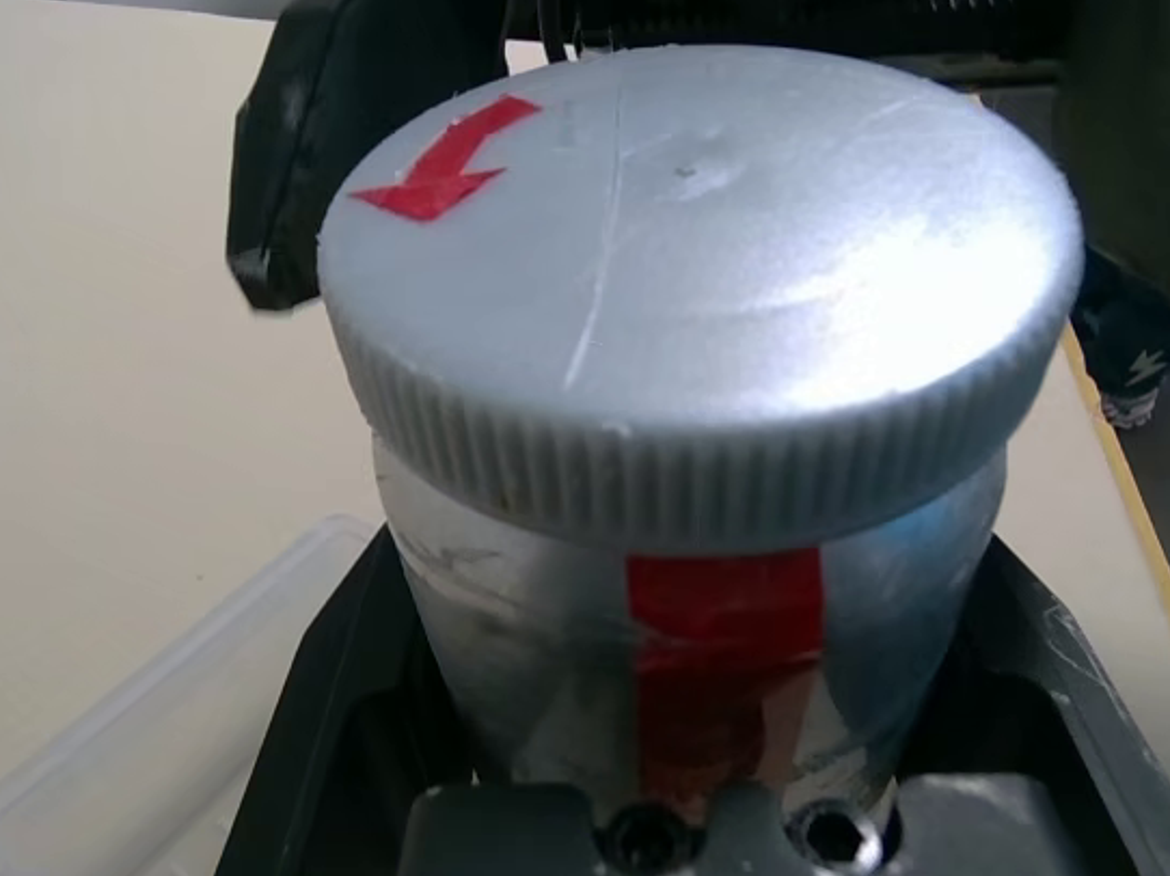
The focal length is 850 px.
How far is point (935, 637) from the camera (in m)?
0.077
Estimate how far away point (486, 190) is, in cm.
7.1
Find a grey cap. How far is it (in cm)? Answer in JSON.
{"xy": [747, 298], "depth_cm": 5.9}
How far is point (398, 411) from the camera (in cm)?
6.1
